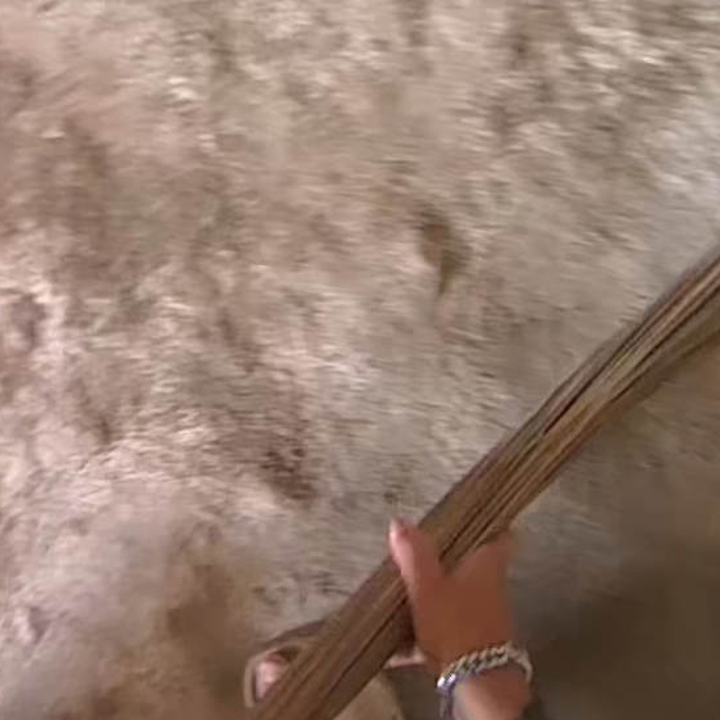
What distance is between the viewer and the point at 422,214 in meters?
0.571

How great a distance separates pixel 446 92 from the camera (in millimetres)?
578

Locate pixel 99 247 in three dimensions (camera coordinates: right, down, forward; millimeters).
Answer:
(-188, -81, 557)

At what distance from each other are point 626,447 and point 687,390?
67mm

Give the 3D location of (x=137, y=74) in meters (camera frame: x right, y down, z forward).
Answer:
(-0.159, -0.204, 0.562)

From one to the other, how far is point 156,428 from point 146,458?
0.080 feet

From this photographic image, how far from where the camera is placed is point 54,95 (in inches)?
21.95

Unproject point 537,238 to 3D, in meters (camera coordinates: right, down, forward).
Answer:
(0.135, -0.092, 0.573)

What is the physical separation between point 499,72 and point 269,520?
1.253 ft

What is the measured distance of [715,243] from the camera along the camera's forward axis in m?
0.568

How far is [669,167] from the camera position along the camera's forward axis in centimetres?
59.4

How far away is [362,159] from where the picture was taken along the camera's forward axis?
0.571m

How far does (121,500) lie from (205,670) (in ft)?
0.486

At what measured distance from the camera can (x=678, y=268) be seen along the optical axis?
1.854 feet

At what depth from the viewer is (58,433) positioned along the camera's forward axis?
55.8 centimetres

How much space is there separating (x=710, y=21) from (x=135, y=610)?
62.9 centimetres

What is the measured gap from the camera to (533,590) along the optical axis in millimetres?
583

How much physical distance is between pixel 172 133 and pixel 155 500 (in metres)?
0.270
